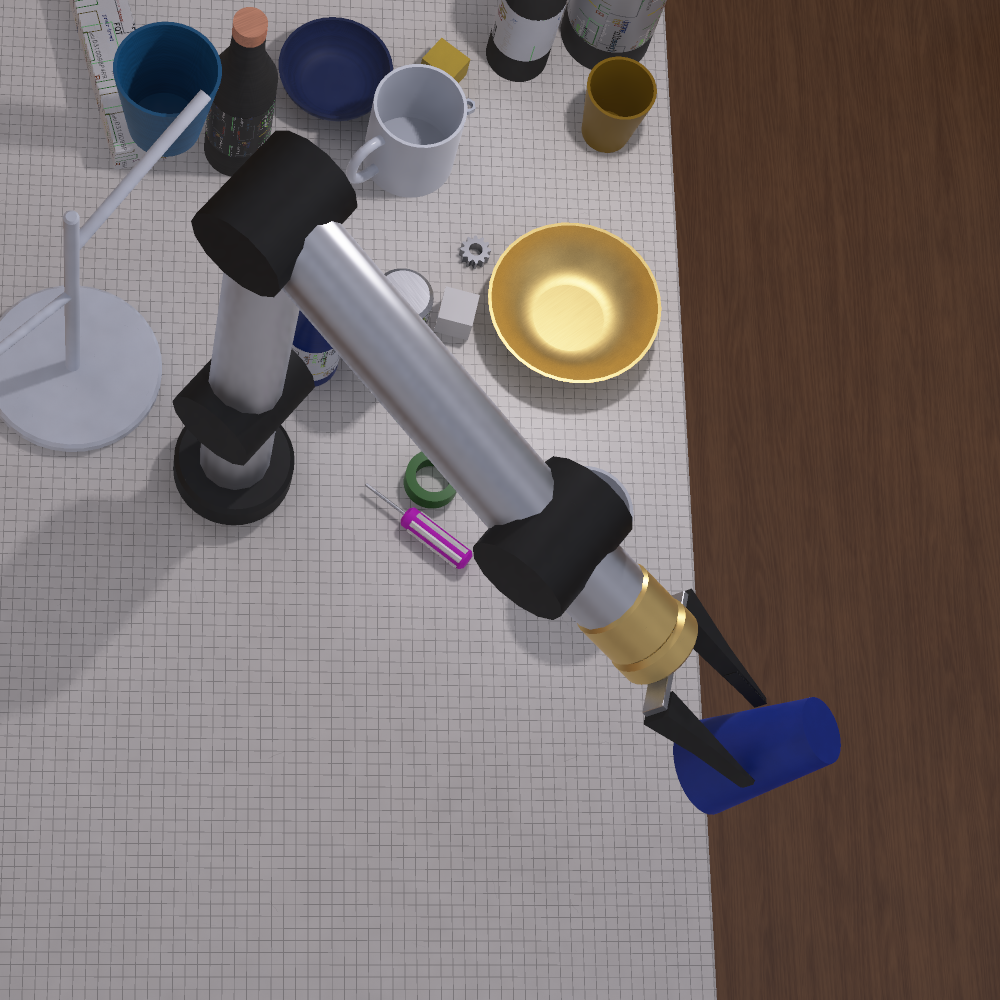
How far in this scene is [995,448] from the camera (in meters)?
3.178

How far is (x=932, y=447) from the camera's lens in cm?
316.6

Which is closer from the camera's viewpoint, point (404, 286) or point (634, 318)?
point (404, 286)

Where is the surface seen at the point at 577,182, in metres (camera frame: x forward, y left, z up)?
(2.512, -0.074, 0.302)

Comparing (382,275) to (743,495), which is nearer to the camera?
(382,275)

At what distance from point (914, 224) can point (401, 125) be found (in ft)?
3.207

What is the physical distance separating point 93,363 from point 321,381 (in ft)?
0.671

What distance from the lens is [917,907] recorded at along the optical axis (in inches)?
116.76

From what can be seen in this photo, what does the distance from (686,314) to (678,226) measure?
0.117 metres

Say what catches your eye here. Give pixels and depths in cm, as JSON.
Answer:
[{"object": "cube", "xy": [456, 313], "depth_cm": 241.1}]

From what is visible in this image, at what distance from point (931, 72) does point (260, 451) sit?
1421 millimetres

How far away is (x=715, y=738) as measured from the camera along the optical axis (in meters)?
1.990

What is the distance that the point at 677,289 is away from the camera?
248.8 centimetres

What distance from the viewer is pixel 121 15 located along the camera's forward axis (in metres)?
2.462

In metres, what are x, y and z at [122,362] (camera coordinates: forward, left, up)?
(2.366, 0.338, 0.123)

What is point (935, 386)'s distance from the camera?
3195 millimetres

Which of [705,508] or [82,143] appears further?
[705,508]

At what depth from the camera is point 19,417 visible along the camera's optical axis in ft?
7.657
